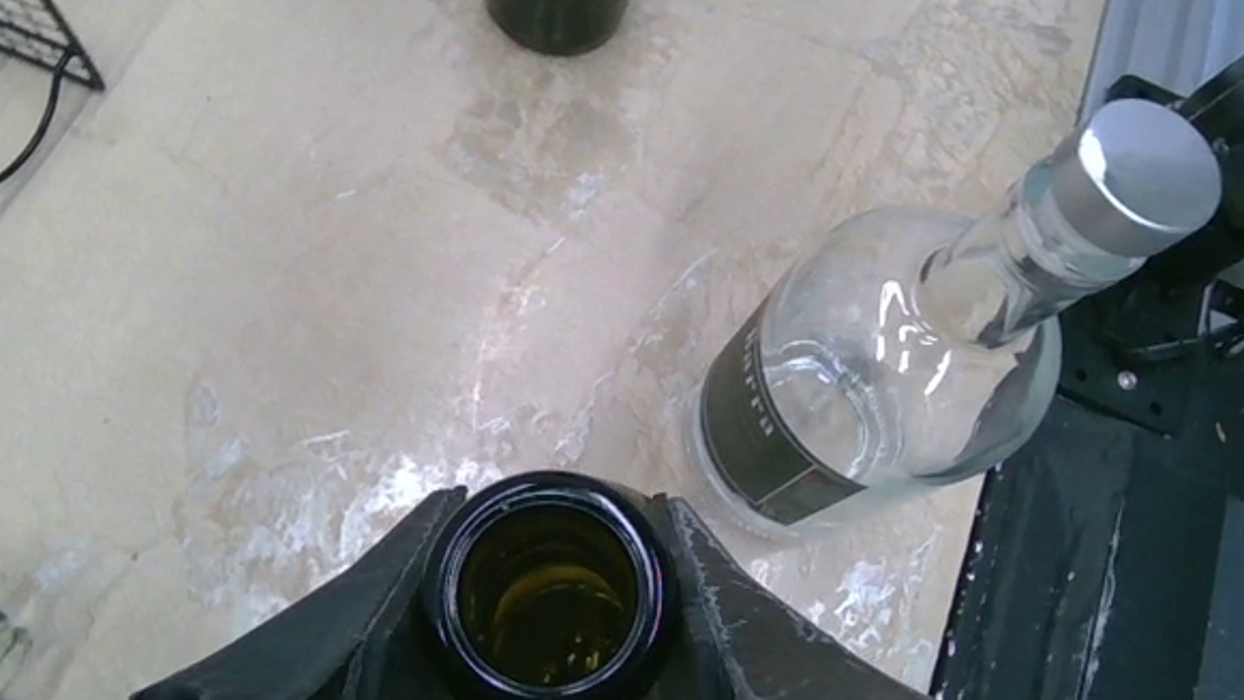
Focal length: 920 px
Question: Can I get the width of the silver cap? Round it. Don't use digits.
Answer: Three centimetres

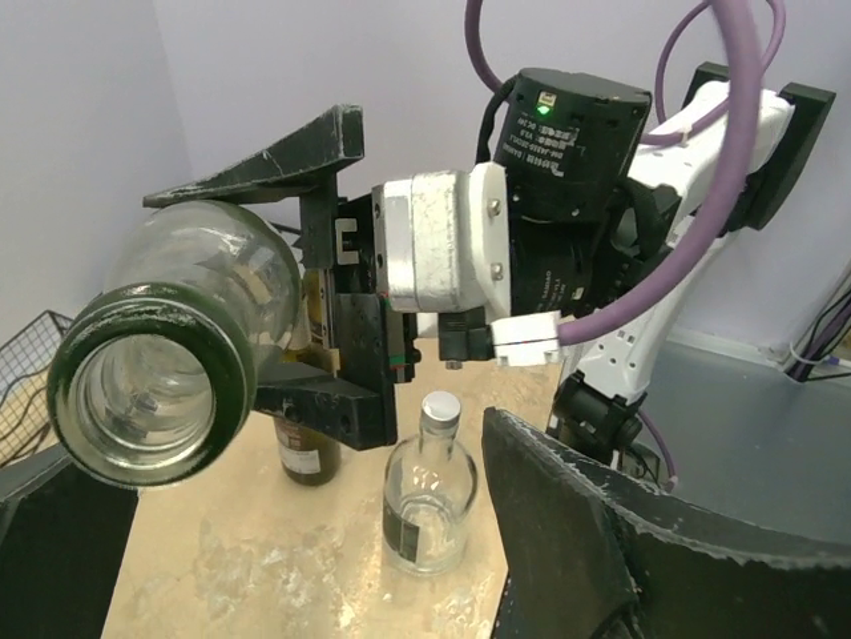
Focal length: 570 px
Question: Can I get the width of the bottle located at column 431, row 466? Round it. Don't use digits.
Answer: Nine centimetres

